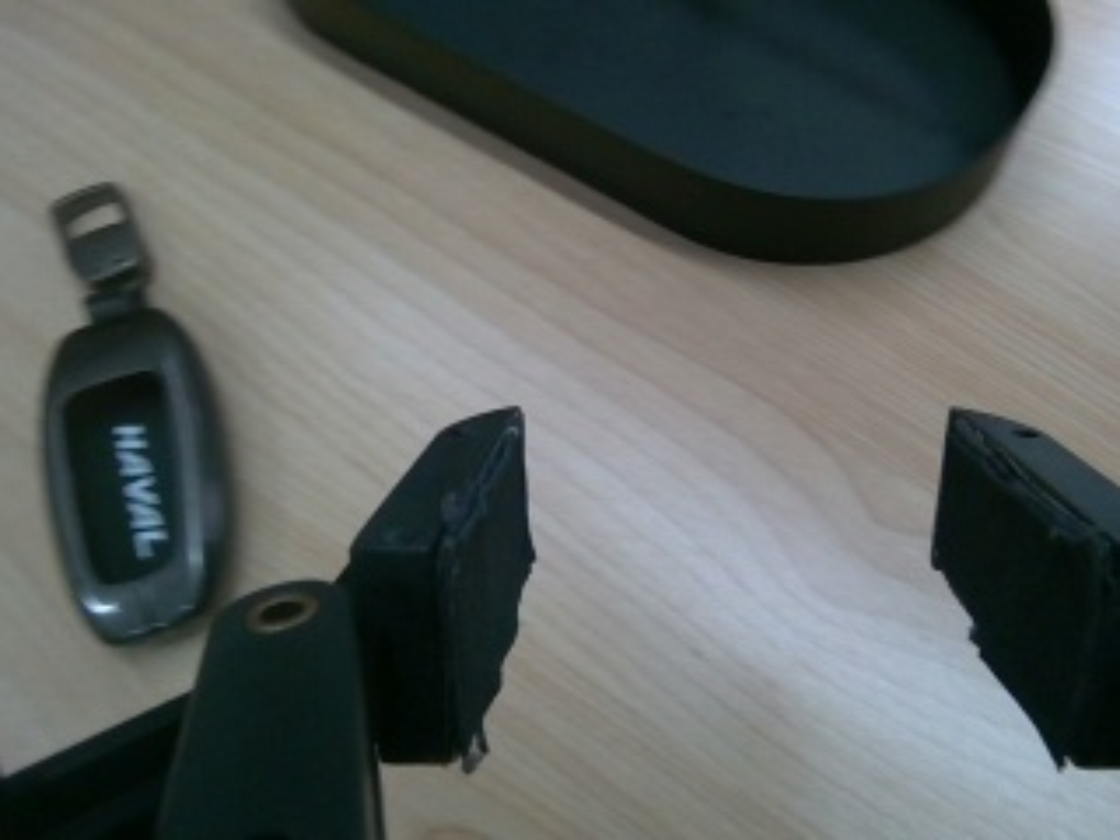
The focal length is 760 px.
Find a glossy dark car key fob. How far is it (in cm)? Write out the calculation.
Pixel: (134, 453)
Endpoints: (43, 421), (210, 400)
Span in pixels = √((210 − 43)² + (421 − 400)²) = 168 px
Actual span ≈ 4.0 cm
Depth = focal length × actual span ÷ span in pixels = 760 × 4.0 ÷ 168 = 18.1 cm
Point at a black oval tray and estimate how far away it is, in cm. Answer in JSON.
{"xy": [789, 124], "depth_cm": 25.3}
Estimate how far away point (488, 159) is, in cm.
24.7
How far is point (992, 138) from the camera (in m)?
0.25
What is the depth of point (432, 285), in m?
0.23
